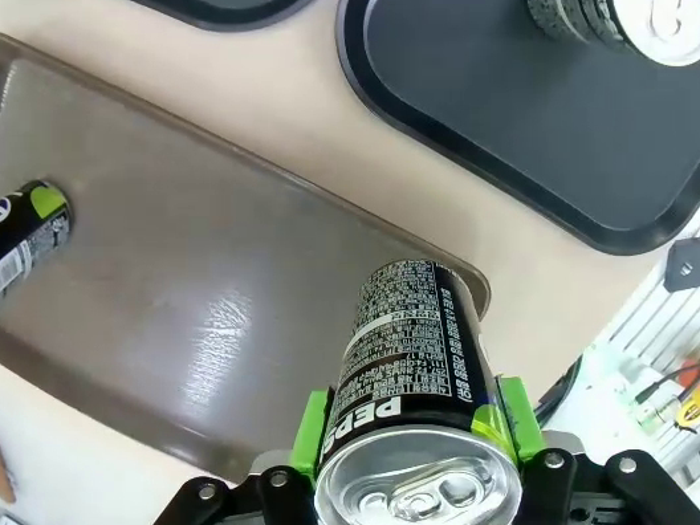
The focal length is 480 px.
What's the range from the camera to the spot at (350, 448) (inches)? 4.0 inches
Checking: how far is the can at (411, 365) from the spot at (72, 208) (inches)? 11.3 inches
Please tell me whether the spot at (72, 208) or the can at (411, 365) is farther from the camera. the spot at (72, 208)
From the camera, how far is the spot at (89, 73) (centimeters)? 26.0 centimeters
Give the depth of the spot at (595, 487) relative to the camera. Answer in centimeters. 8.9 centimeters
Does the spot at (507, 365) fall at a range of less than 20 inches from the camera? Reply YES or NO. YES
